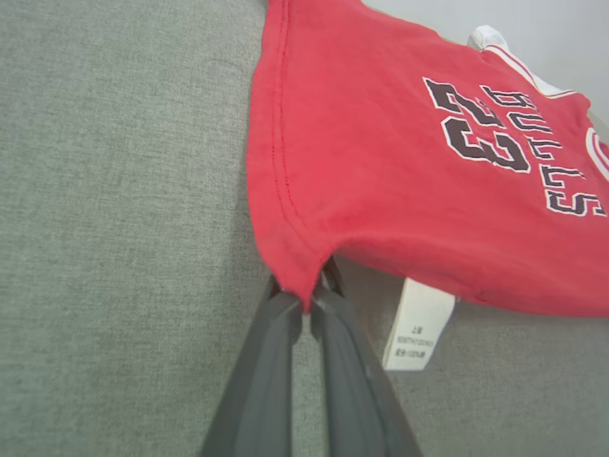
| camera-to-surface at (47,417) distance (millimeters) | 88 |
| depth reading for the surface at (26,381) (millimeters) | 90 |
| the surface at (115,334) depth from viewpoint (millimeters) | 104 |
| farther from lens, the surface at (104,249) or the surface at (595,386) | surface at (595,386) |
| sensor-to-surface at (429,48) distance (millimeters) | 294 |
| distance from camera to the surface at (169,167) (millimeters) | 137 |
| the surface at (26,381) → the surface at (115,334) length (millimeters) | 29 |
